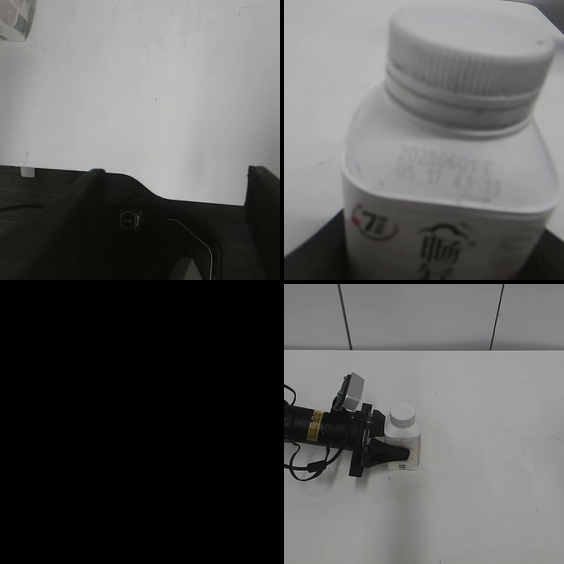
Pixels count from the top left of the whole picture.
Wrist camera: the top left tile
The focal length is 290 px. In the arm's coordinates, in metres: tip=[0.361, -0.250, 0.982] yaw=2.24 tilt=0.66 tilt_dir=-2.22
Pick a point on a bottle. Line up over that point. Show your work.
Bottle: at (13, 21)
Where the gripper would land: (210, 190)
Offset right in the picture ≈ -0.233 m
Offset up in the picture ≈ 0.210 m
Picture right, in the arm's axes = (cos(yaw), sin(yaw)) = (cos(2.24), sin(2.24)) = (-0.620, 0.784)
Picture up, in the arm's axes = (-sin(yaw), cos(yaw)) = (-0.784, -0.620)
Move = offset right × picture right + offset up × picture up = -0.233 × (-0.620, 0.784) + 0.210 × (-0.784, -0.620) = (-0.020, -0.313) m
Goal = tip + move = (0.361, -0.250) + (-0.020, -0.313) = (0.341, -0.563) m
Distance to move = √((-0.020)² + (-0.313)²) = 0.314 m
Lined up before the move (within 0.02 m)? 0.314 ≥ 0.02, so no
